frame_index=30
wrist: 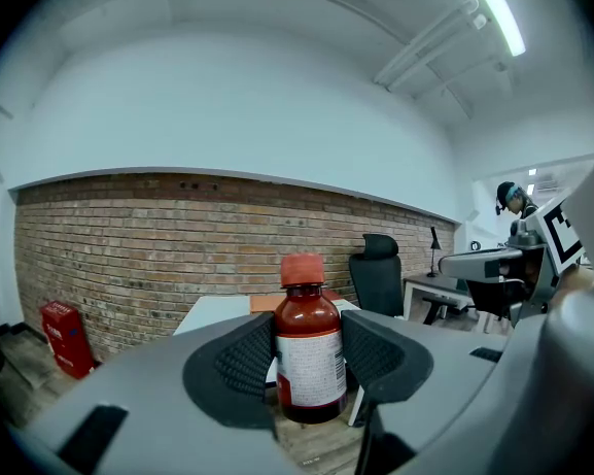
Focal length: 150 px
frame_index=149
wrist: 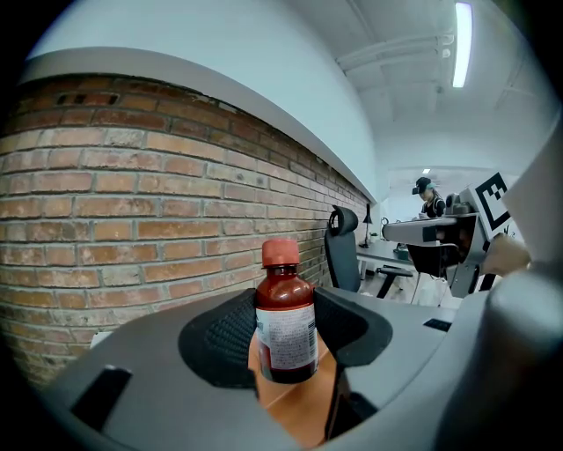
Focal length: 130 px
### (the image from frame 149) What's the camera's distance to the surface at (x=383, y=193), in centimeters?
199.4

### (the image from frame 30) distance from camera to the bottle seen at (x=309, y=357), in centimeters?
7.6

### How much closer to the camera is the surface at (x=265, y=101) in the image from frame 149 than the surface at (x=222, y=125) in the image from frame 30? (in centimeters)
36.6

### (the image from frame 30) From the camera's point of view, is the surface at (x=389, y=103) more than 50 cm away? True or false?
true

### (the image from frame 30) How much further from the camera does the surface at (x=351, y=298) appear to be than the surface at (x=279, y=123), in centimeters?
29.3

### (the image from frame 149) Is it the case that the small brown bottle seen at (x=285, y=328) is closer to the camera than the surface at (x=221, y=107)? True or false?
true

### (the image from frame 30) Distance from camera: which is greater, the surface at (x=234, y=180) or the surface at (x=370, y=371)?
surface at (x=234, y=180)

